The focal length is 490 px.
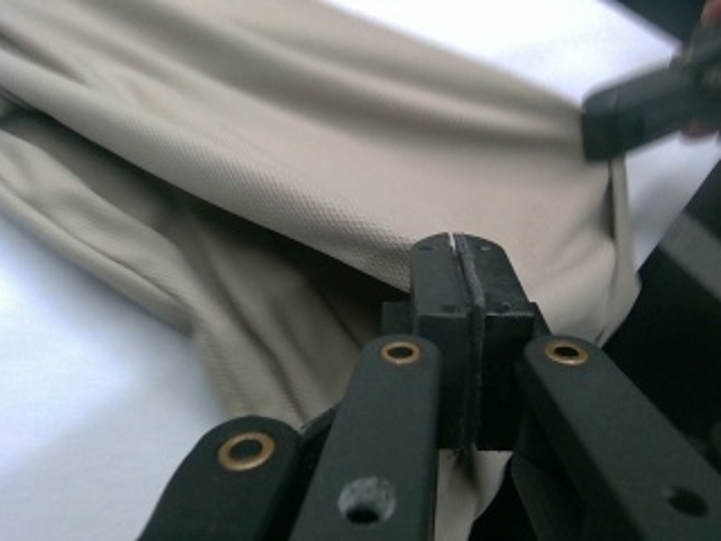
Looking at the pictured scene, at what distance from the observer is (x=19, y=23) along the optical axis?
0.181 meters

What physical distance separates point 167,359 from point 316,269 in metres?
0.050

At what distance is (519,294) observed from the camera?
84 mm

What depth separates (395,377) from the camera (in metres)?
0.067

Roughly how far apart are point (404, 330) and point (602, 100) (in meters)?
0.142

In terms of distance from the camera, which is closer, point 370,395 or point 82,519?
point 370,395

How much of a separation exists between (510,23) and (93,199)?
310 millimetres

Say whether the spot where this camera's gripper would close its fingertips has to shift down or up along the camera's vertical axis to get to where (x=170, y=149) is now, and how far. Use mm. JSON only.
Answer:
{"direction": "up", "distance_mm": 37}

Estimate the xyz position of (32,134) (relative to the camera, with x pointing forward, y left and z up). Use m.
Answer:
(0.160, 0.102, 0.042)

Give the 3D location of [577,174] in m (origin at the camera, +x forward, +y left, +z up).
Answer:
(0.186, -0.086, 0.038)

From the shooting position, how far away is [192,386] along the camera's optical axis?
0.385 ft

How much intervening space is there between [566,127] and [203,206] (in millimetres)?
139

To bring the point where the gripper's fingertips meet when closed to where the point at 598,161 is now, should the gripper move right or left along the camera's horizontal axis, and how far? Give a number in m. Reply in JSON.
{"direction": "right", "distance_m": 0.074}

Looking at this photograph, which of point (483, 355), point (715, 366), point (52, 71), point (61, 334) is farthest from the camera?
point (715, 366)

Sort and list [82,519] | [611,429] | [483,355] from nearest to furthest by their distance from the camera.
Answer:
[611,429]
[483,355]
[82,519]

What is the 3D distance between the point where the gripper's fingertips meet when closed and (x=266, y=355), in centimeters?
4.9

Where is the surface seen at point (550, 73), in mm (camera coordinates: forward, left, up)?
(309, -125, 130)

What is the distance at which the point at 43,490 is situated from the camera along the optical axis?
4.47 inches

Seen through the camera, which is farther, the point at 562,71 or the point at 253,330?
the point at 562,71

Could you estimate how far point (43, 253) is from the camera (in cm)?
13.2

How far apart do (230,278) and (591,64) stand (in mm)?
319

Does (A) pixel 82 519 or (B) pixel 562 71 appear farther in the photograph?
(B) pixel 562 71

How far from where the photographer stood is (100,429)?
4.86 inches

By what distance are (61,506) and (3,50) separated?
0.154m

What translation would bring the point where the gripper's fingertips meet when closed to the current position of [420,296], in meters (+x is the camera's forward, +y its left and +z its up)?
(-0.027, 0.010, 0.002)

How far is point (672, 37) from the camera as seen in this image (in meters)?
0.415

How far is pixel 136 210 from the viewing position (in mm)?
147
